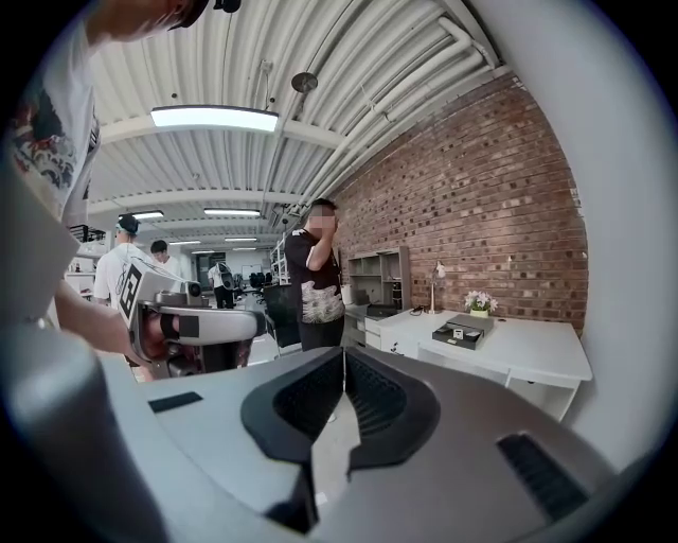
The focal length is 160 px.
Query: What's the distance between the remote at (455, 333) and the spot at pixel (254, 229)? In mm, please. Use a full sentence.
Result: The real-world distance between the remote at (455, 333) and the spot at pixel (254, 229) is approximately 4850 mm.
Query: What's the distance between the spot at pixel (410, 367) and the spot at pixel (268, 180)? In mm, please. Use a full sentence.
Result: The real-world distance between the spot at pixel (410, 367) and the spot at pixel (268, 180) is approximately 3315 mm.
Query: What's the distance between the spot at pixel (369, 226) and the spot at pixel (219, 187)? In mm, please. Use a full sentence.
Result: The real-world distance between the spot at pixel (369, 226) and the spot at pixel (219, 187) is approximately 3117 mm.
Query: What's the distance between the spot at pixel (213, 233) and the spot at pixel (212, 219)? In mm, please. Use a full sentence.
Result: The real-world distance between the spot at pixel (213, 233) and the spot at pixel (212, 219) is approximately 414 mm.
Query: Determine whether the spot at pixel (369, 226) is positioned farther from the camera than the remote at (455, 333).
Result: Yep
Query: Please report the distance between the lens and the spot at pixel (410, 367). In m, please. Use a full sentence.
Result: From where the picture was taken, the spot at pixel (410, 367) is about 0.074 m away.
